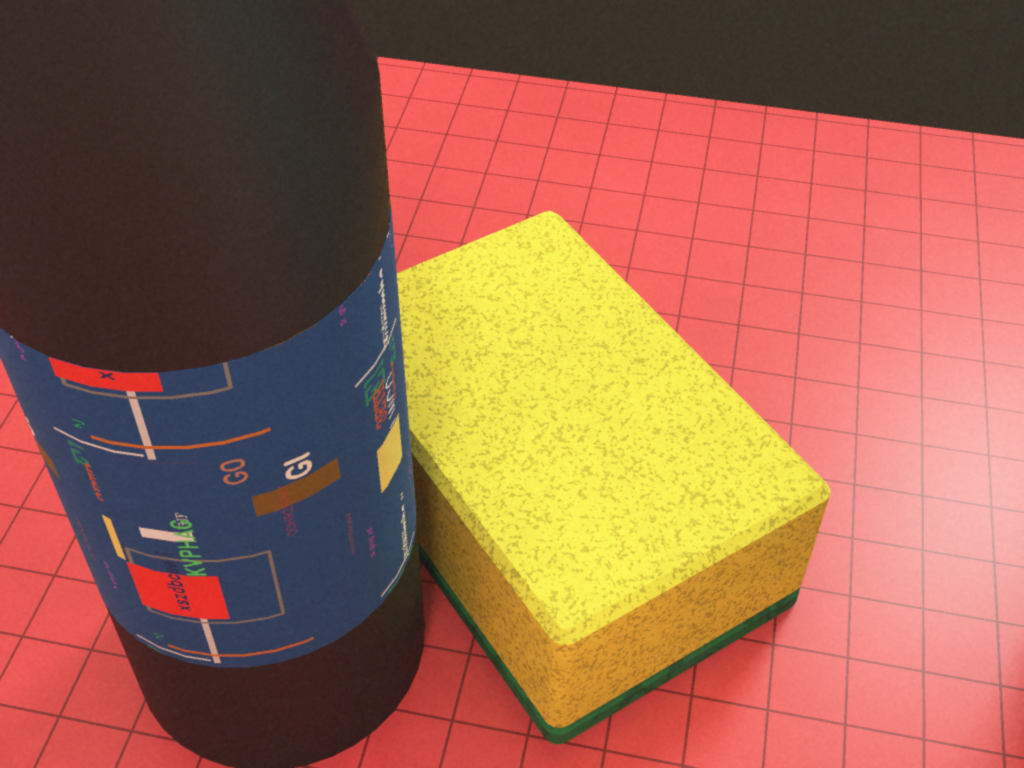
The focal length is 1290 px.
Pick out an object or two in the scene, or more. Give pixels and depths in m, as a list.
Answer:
- sponge (588, 477): 0.248 m

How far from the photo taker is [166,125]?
0.471 ft

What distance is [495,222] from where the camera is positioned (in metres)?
0.360

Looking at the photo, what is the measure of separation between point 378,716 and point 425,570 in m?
0.038

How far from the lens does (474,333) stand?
0.898 feet

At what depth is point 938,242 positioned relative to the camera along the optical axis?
355 mm

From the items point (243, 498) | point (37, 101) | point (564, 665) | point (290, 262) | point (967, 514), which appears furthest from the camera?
point (967, 514)

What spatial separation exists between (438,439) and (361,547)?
45 mm

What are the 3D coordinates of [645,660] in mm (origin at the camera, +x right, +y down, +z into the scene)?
(26, 54, 250)

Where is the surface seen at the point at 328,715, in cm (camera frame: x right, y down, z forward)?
(-3.4, 6.2, 24.2)

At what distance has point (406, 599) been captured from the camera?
24.3 cm

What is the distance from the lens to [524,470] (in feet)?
0.818

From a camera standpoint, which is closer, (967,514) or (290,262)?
(290,262)

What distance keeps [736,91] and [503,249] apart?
544 mm

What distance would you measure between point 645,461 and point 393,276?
8.0cm

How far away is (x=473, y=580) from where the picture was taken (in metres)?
0.253

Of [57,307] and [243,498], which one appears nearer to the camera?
[57,307]

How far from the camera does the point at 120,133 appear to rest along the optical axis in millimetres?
143
